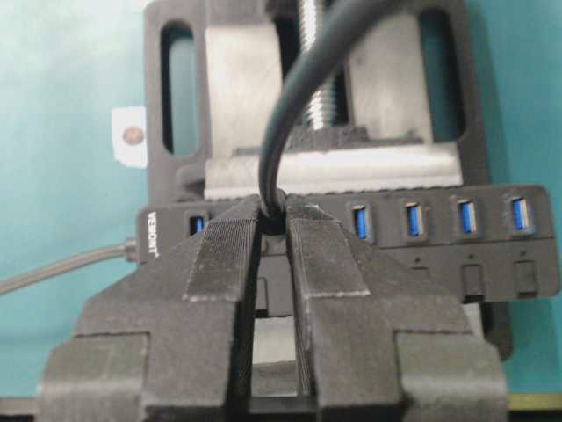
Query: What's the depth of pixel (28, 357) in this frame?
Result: 0.264 meters.
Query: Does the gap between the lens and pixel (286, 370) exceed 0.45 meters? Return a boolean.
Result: False
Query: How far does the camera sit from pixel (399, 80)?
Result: 0.254 meters.
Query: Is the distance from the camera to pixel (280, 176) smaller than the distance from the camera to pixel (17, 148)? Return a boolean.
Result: True
